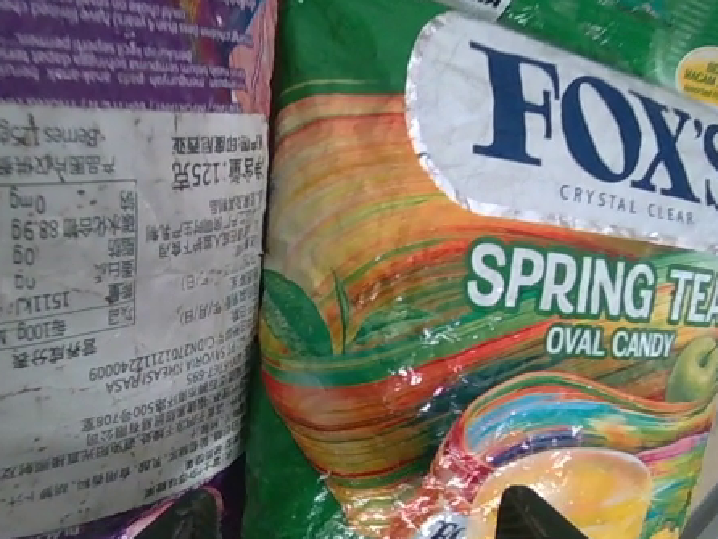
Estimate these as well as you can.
does the point at (x=602, y=97) exceed 20 cm in distance from the camera no
Give me the range from the camera to the green packet at pixel (x=517, y=322). (Unit: cm) Leave out the unit. 10.6
Please report the distance between the lens and the purple packet at pixel (x=50, y=242). (Unit: cm) Leave out the unit. 7.0
Range to the point at (x=82, y=238), in cm? Leave out the unit. 7.2
What's the range from the camera to the point at (x=213, y=0), in cm? Leave out the unit. 7.9
How far away does the point at (x=321, y=534) sit from the point where this was shot, in cm? Leave out the unit. 10.0
Distance between the point at (x=123, y=441) and the purple packet at pixel (x=50, y=242) please
(Unit: cm) Leave out the unit. 3.2
